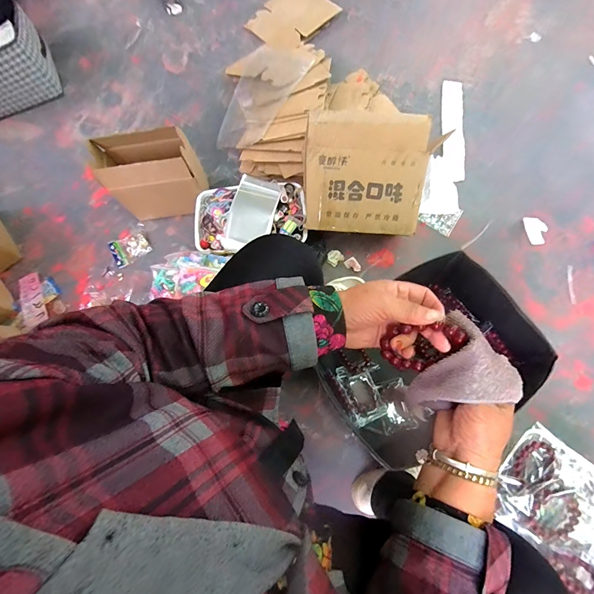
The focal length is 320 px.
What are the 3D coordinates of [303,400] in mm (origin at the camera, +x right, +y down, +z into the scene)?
(17, 259, 787)

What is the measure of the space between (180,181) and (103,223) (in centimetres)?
34.1

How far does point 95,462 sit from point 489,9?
172.9 centimetres

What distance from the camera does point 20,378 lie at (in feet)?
0.572

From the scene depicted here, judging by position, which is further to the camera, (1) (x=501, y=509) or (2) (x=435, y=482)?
(1) (x=501, y=509)

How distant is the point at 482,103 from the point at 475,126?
0.098 metres

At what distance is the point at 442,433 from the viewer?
33.2 cm

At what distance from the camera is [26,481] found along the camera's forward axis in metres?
0.161

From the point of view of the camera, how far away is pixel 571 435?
0.762m

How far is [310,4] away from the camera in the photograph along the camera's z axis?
3.577ft

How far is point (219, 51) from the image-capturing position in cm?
114.2

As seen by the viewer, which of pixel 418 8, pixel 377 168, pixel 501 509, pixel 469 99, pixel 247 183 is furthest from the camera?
pixel 418 8

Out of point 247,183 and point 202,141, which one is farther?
point 202,141

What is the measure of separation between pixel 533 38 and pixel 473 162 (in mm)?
599

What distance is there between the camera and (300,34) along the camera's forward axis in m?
1.117

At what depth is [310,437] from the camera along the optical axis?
77.2 centimetres

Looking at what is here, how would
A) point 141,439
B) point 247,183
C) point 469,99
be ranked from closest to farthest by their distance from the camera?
point 141,439 < point 247,183 < point 469,99

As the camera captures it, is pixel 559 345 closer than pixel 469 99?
Yes

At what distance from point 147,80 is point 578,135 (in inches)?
57.72

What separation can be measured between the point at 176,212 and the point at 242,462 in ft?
2.842

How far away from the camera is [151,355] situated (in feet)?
0.995

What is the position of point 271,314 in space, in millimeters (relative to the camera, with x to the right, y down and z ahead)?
(-25, 18, 317)

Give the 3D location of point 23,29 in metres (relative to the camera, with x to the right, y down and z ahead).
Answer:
(-0.845, -0.828, 0.975)
